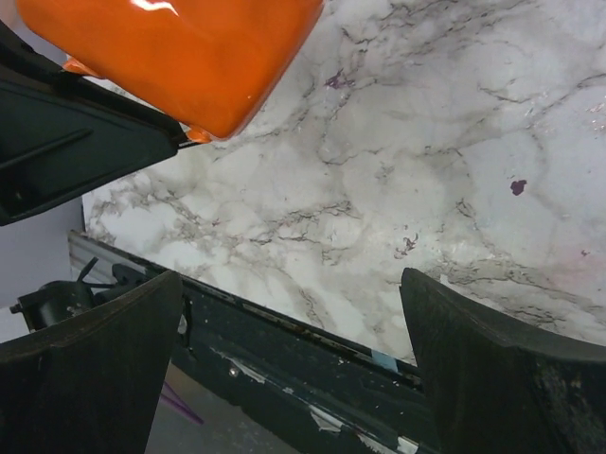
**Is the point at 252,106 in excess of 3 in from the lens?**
yep

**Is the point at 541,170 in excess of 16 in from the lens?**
nope

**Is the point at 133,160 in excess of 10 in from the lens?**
nope

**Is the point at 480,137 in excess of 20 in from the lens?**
nope

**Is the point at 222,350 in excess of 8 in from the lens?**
yep

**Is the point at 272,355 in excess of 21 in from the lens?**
nope

